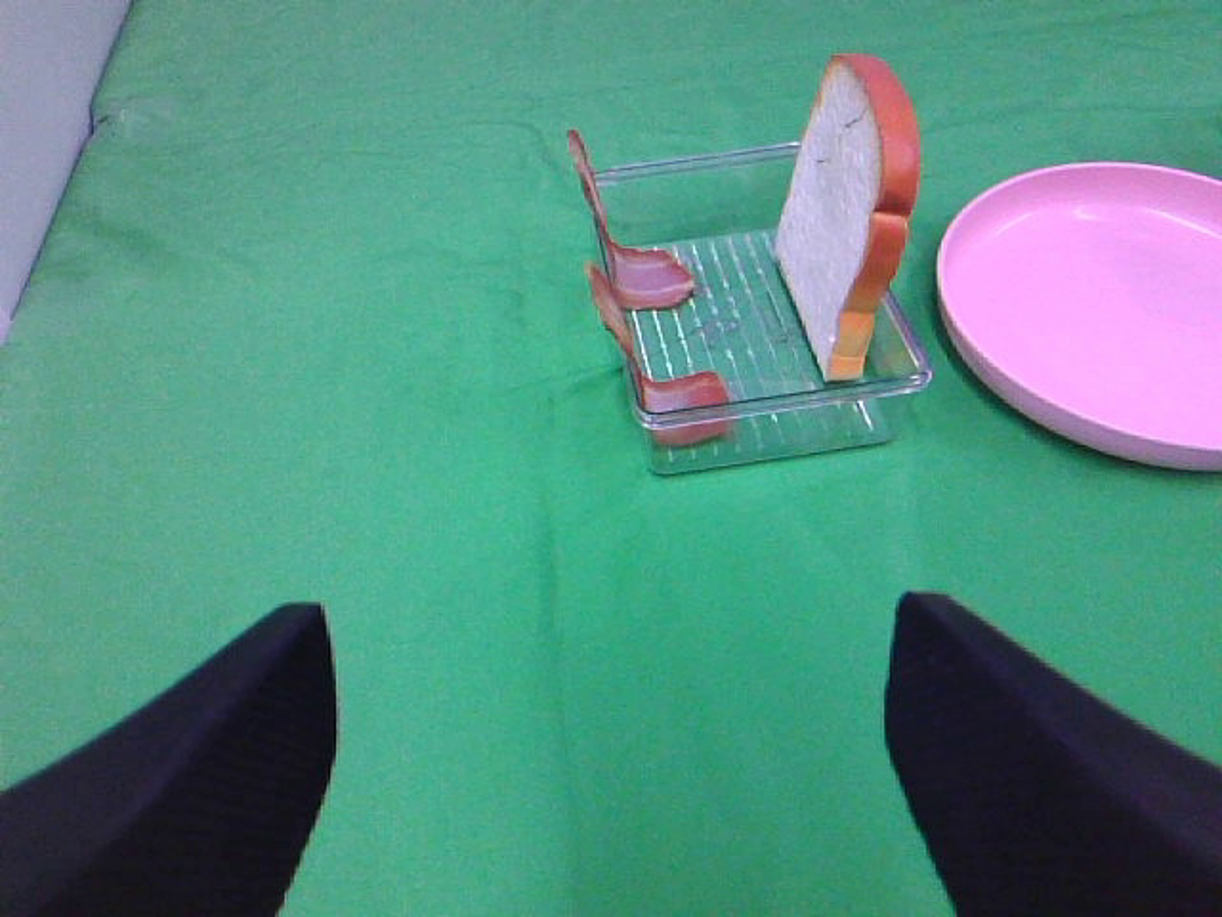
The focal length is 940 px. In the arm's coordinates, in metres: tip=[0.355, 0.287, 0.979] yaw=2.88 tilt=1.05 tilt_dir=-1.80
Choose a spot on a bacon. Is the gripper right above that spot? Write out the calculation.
Bacon: pixel (652, 277)
Spot straight below the gripper: below the image
Error right in the image: about 0.019 m
Error up in the image: about 0.344 m
Image right, in the arm's axes = (cos(yaw), sin(yaw)) = (cos(2.88), sin(2.88)) = (-0.966, 0.259)
Image up, in the arm's axes = (-sin(yaw), cos(yaw)) = (-0.259, -0.966)
Move = error right * image right + error up * image up = 0.019 * (-0.966, 0.259) + 0.344 * (-0.259, -0.966) = (-0.107, -0.327) m
Target = tip + move = (0.355, 0.287) + (-0.107, -0.327) = (0.248, -0.040) m
Distance to move = sqrt((-0.107)^2 + (-0.327)^2) = 0.344 m
Lined up (within 0.02 m)? 0.344 >= 0.02, so no
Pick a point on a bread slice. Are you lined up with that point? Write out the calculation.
Bread slice: pixel (842, 234)
Spot straight below the gripper: below the image
Error right in the image: about 0.101 m
Error up in the image: about 0.277 m
Image right, in the arm's axes = (cos(yaw), sin(yaw)) = (cos(2.88), sin(2.88)) = (-0.966, 0.259)
Image up, in the arm's axes = (-sin(yaw), cos(yaw)) = (-0.259, -0.966)
Move = error right * image right + error up * image up = 0.101 * (-0.966, 0.259) + 0.277 * (-0.259, -0.966) = (-0.169, -0.241) m
Target = tip + move = (0.355, 0.287) + (-0.169, -0.241) = (0.186, 0.046) m
Distance to move = sqrt((-0.169)^2 + (-0.241)^2) = 0.294 m
Lined up (within 0.02 m)? 0.294 >= 0.02, so no
